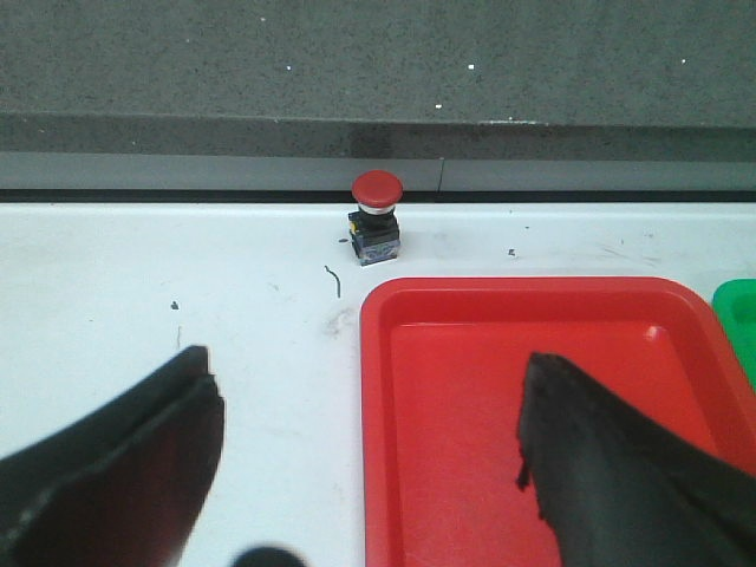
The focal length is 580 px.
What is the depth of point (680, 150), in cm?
49.9
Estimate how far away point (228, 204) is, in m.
0.53
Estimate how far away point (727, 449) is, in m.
0.38
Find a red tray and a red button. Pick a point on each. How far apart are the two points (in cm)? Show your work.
Red tray: pixel (447, 343), depth ≈ 43.7 cm
Red button: pixel (376, 188), depth ≈ 43.9 cm
Offset in the image plane ≈ 12.9 cm
Depth offset = 43.9 − 43.7 = 0.2 cm
Total distance = √(offset in the image plane² + depth offset²) = √(12.9² + 0.2²) = 12.9 cm
